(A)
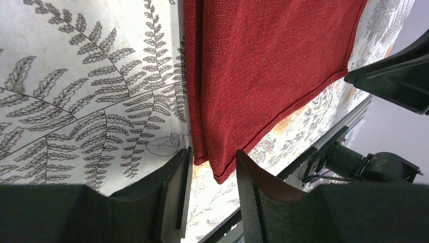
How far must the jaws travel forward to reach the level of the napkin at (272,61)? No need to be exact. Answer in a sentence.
The remaining forward travel before the fingers are even with the napkin at (272,61) is 0.07 meters.
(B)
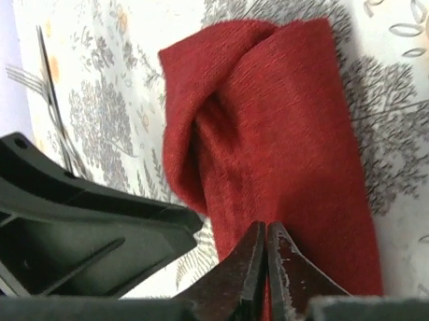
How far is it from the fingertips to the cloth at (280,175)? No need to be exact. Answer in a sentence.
The distance separating the cloth at (280,175) from the fingertips is 0.02 meters.
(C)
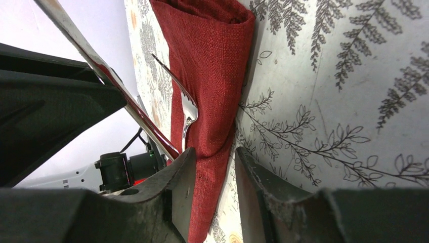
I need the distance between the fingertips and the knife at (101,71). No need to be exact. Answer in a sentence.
From the end effector fingertips to the knife at (101,71) it is 0.08 meters.
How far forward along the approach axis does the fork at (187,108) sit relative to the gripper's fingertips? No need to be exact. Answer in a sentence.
The fingertips would draw level with the fork at (187,108) after a forward move of 0.05 meters.
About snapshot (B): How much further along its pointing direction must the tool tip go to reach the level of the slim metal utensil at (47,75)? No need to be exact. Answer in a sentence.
Along the tool axis, the slim metal utensil at (47,75) sits beyond the tool tip by 0.28 meters.
